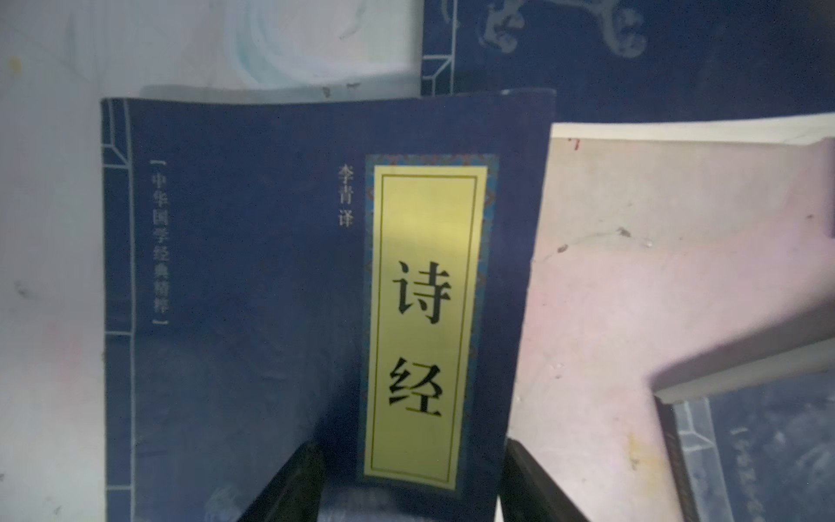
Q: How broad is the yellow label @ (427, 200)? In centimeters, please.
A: 2.9 cm.
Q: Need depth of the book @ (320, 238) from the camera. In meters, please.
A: 0.086 m.
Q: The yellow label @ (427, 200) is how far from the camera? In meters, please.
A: 0.079 m.
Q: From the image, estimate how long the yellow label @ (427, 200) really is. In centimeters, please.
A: 8.6 cm.
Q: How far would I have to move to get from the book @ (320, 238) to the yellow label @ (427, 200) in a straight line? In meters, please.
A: 0.033 m.
